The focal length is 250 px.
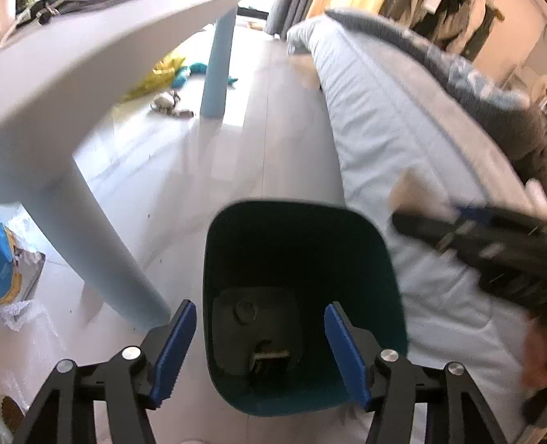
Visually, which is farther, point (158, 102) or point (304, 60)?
point (304, 60)

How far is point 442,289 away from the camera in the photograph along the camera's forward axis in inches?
8.27

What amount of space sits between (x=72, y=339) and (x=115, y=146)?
0.536 meters

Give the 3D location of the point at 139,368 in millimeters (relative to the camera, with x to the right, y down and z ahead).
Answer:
(-42, 46, 60)

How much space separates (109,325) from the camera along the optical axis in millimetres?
370

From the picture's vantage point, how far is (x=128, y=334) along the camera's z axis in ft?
1.228

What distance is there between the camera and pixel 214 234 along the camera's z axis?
0.248 metres

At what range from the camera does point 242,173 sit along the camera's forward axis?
660mm

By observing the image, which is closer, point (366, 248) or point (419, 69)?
point (366, 248)

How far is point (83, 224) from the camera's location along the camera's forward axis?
0.135m

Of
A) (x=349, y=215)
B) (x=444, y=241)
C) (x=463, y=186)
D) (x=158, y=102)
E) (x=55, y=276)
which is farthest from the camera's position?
(x=158, y=102)

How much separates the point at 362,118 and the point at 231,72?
0.815m

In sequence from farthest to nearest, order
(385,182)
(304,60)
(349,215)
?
1. (304,60)
2. (385,182)
3. (349,215)

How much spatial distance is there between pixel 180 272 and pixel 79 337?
263 millimetres

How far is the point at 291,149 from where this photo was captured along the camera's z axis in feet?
2.523

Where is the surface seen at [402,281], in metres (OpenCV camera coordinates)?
(0.156, 0.069, 0.264)

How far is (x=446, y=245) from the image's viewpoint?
102 millimetres

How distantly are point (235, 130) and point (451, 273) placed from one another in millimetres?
712

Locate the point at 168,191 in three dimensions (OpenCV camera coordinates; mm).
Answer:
(-255, -78, 570)

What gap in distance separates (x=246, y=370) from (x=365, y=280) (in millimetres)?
267

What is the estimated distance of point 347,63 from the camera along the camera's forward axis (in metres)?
0.544

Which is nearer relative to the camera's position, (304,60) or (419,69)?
(419,69)

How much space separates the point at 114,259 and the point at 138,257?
1.022ft
